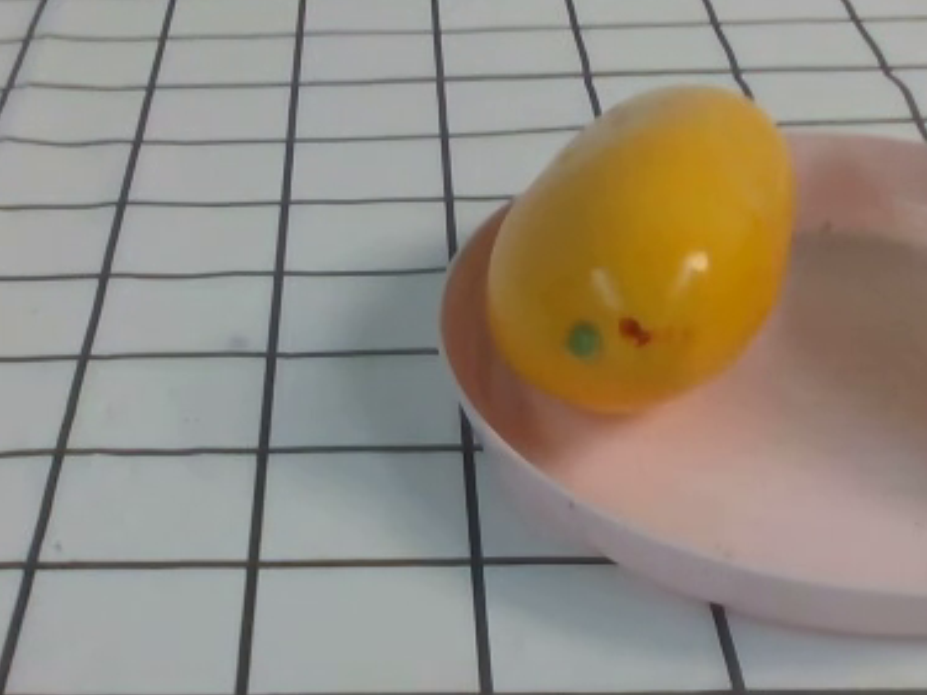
1. the fruit at (642, 252), width
approx. 5.7cm
2. How far is the pink plate at (866, 479) from where the picture was taken?
approx. 32.8cm
3. Tell me the distance from the camera to the fruit at (642, 252).
approx. 29.9cm
